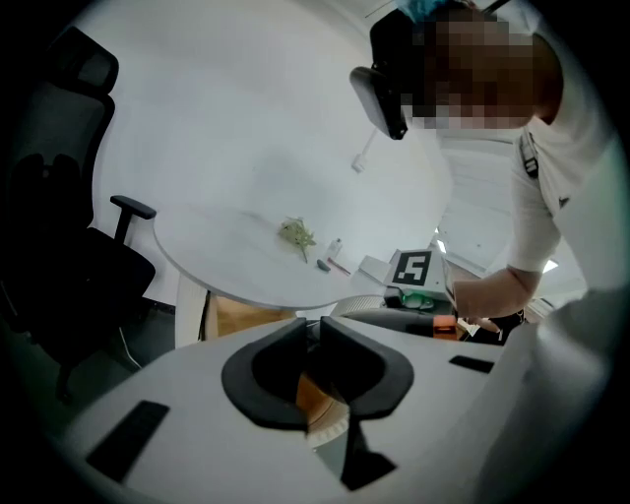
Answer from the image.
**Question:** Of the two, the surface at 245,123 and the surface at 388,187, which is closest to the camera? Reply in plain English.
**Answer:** Closer: the surface at 245,123

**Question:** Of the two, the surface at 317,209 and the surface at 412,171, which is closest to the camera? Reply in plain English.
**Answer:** Closer: the surface at 317,209

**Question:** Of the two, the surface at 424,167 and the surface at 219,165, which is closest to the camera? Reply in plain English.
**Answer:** Closer: the surface at 219,165

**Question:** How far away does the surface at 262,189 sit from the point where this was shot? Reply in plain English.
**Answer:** 0.644 meters from the camera.

